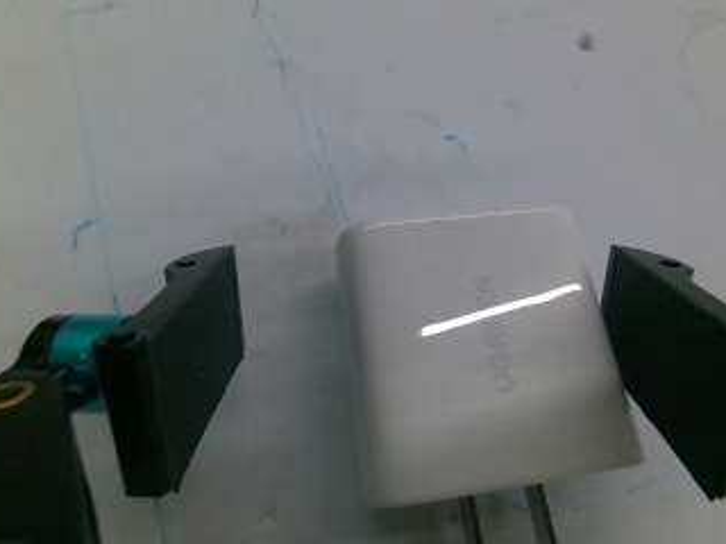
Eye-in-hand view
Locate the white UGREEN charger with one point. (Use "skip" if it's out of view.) (479, 350)
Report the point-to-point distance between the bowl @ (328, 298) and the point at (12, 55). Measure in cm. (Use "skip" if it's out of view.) skip
